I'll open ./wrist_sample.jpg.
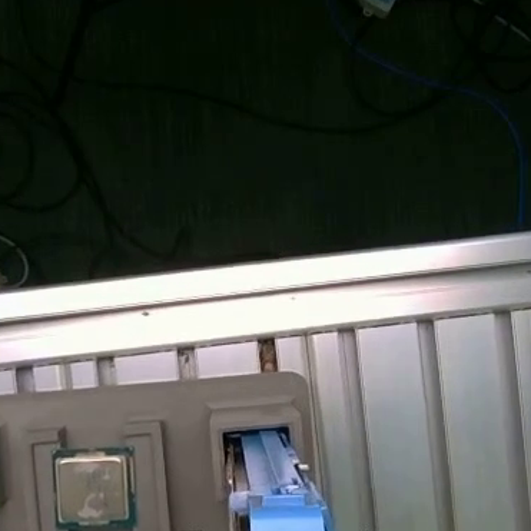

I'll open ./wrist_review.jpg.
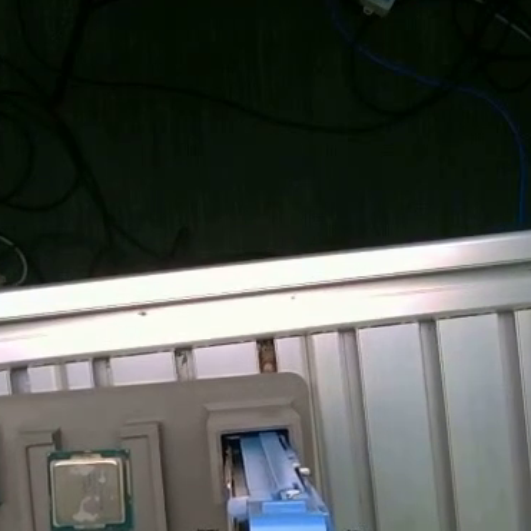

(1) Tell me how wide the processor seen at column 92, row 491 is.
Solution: 0.036 m
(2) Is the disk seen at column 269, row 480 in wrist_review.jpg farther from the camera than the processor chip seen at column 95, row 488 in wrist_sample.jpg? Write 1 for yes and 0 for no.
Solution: 0
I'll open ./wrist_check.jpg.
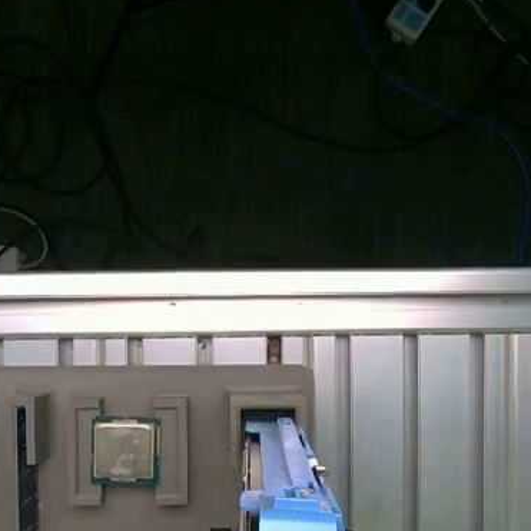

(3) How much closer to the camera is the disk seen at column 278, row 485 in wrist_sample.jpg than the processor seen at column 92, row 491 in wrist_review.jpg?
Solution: 0.089 m
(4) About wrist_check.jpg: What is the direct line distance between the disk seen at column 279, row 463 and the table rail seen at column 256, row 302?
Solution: 0.155 m
